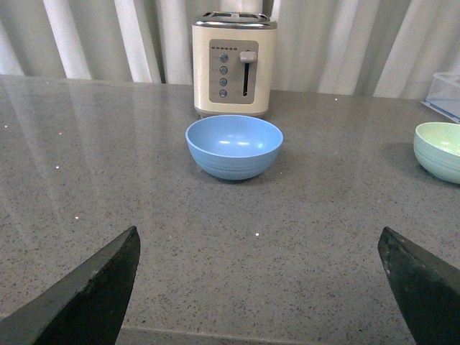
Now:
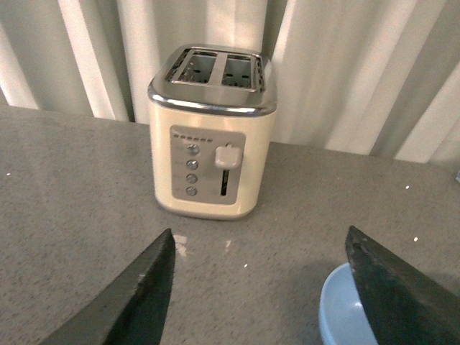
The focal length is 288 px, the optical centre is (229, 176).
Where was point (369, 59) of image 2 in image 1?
[343, 8]
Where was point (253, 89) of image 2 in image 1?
[261, 19]
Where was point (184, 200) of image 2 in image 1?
[218, 102]
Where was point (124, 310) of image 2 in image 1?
on the gripper
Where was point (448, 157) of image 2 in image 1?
[415, 88]
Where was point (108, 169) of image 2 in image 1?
[151, 104]
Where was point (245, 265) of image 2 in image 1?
hidden
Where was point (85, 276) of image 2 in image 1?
[155, 144]
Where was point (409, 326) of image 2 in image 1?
on the gripper
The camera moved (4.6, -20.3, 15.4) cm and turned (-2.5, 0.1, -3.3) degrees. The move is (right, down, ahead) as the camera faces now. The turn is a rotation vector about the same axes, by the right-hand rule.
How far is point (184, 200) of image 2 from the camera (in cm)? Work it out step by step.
Match in image 1: (218, 102)
Lens distortion: small
Corrected for the turn = (218, 102) rotated by (2.5, -0.1, 3.3) degrees = (222, 88)
Shift in y = 88 - 200 = -112 px
Pixels from centre = 88 - 176 = -88 px
Depth = (focal length × move down - pixels from centre × move ahead) / shift = (288 × (-20.3) - (-88) × 15.4) / (-112) = (-5846.4 - (-1355.2)) / (-112) = -4491.2 / (-112) = 40.1 cm
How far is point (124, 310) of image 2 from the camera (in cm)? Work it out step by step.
Match in image 1: it moves with the camera, so can't triangulate
Depth ≈ 6.3 cm
